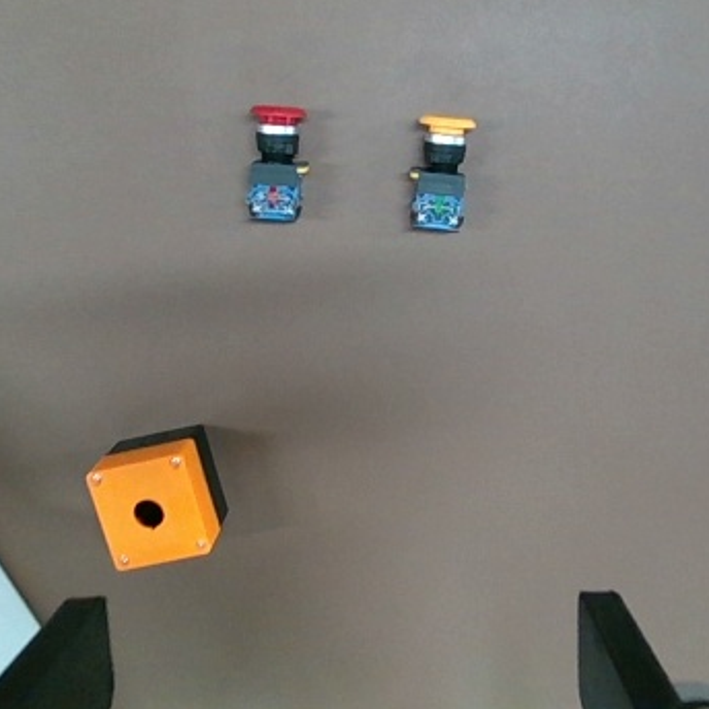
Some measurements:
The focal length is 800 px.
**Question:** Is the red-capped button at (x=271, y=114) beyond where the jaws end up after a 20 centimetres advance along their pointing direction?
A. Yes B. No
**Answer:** A

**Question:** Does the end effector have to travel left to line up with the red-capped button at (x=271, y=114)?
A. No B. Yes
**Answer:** B

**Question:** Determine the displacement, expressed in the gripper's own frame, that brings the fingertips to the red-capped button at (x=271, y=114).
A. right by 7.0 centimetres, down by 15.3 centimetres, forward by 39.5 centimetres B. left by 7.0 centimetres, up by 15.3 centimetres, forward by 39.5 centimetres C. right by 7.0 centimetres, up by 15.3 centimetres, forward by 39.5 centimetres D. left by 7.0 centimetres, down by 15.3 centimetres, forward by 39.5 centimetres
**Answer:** B

